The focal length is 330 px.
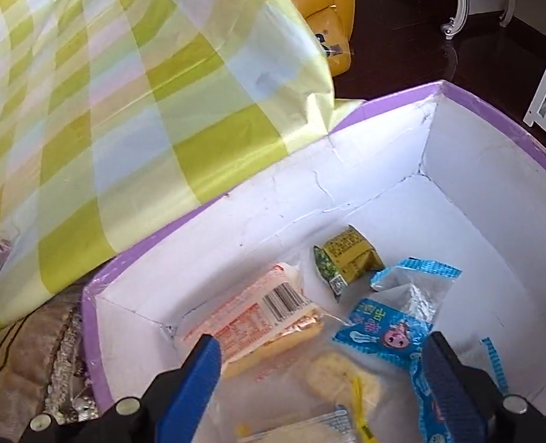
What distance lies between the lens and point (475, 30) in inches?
47.32

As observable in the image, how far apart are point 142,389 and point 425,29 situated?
64.55 inches

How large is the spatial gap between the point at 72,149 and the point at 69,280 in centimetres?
10.7

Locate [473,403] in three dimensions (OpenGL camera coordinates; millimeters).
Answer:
(48, -45, -62)

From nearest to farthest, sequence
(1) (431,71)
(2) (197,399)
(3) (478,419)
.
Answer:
(3) (478,419)
(2) (197,399)
(1) (431,71)

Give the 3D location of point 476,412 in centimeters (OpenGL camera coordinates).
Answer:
(4.7, -4.5, -5.9)

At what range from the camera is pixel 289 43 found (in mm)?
187

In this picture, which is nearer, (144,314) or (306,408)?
(306,408)

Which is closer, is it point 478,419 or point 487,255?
point 478,419

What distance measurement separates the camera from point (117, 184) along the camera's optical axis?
7.46 inches

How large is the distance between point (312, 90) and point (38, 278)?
7.99 inches

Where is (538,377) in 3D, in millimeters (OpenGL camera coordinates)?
(216, -126, -189)

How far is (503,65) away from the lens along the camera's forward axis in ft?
3.44

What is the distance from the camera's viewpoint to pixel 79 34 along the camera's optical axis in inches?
13.54

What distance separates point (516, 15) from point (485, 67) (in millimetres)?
527

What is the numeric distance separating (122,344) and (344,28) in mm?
1079

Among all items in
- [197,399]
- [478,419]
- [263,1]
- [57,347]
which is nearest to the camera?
[478,419]

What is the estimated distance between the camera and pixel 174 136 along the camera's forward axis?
198mm

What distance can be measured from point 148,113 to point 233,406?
225mm

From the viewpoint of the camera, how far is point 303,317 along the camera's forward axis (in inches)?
8.40

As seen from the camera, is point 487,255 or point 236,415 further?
point 487,255

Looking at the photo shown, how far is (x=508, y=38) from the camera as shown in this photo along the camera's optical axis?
1.15 m

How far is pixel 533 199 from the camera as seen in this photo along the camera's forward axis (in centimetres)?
19.3
